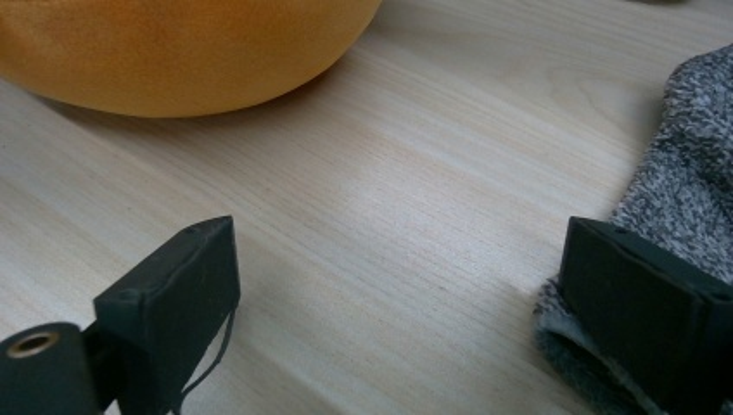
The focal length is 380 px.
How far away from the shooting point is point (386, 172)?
12.7cm

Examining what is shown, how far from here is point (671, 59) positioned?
0.538 ft

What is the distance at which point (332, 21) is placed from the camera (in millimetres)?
103

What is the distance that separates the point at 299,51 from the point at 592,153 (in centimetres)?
10.7

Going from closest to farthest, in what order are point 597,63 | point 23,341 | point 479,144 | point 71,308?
point 23,341
point 71,308
point 479,144
point 597,63

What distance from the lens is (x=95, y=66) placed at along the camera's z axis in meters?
0.088

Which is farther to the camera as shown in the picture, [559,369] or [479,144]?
[479,144]

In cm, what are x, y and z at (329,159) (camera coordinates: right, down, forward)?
(-1.2, -1.6, 12.9)

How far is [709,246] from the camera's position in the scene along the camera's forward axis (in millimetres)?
104

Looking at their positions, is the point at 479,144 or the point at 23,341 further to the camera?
the point at 479,144

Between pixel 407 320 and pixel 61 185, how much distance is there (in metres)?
0.116

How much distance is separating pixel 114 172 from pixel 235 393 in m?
0.083

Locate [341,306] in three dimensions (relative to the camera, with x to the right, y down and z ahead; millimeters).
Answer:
(-7, 27, 103)

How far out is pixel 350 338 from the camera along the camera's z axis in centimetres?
9.9

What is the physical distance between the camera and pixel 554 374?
0.096 meters

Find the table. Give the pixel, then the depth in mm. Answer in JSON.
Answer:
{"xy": [389, 173], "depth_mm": 127}

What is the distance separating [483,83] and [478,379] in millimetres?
111

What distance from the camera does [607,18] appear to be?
0.178 m
